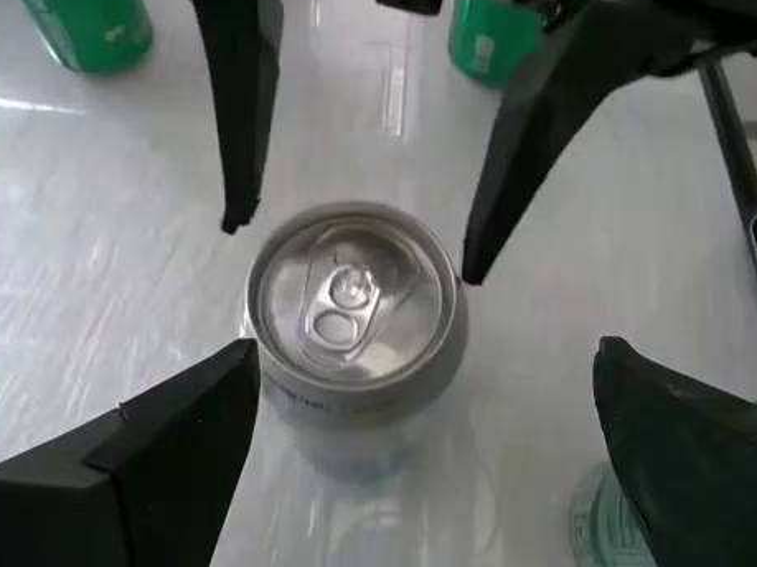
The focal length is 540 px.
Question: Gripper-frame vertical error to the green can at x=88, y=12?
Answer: up: 9.3 cm

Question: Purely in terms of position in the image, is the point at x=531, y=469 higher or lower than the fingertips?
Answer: lower

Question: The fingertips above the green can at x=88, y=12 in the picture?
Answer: no

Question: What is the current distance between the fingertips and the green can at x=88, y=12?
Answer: 30.7 cm

